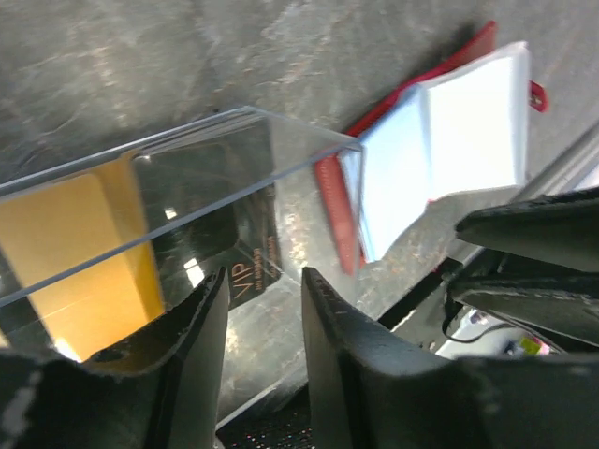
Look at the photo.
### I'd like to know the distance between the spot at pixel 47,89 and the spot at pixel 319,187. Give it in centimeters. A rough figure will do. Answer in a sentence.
Going straight from the spot at pixel 47,89 to the spot at pixel 319,187 covers 14 centimeters.

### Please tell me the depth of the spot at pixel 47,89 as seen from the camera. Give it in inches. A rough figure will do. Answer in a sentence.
Along the camera's viewing axis, the spot at pixel 47,89 is 5 inches out.

